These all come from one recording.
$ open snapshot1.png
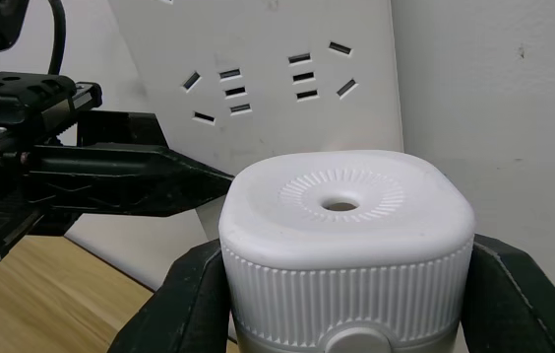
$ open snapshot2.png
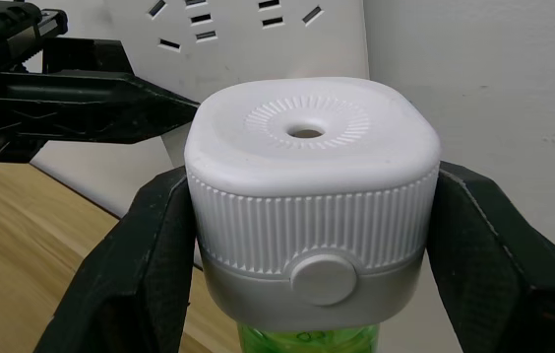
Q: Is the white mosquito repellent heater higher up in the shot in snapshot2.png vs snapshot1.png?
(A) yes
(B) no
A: A
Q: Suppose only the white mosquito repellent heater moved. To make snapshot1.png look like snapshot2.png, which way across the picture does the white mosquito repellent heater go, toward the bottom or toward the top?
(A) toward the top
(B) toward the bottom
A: A
